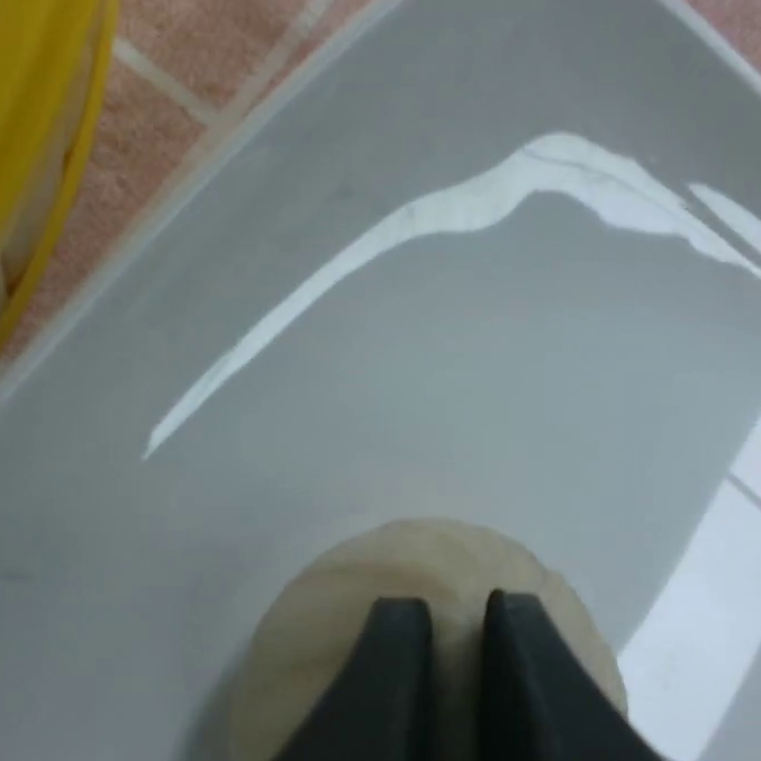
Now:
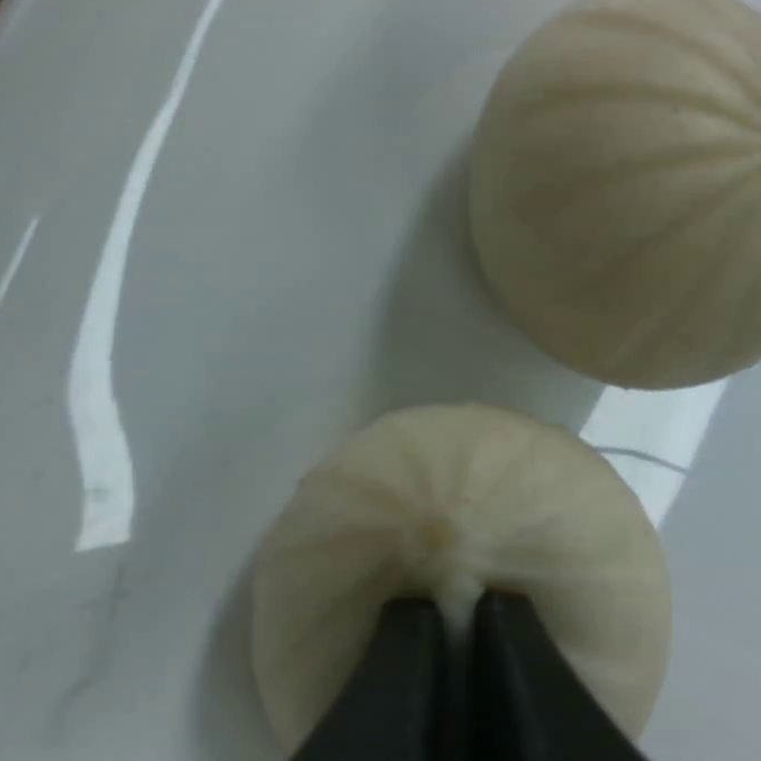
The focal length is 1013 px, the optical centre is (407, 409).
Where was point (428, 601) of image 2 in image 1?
on the gripper
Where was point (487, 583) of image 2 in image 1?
moved
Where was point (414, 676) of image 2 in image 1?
on the gripper
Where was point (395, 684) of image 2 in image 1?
on the gripper
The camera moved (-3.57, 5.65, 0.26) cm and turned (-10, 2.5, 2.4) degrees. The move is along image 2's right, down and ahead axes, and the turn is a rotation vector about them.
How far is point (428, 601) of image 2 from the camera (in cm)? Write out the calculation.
Match in image 1: it moves with the camera, so can't triangulate
Depth ~ 11.2 cm
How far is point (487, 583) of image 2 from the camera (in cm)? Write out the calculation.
Match in image 1: it moved, so can't triangulate
Depth ~ 11.4 cm
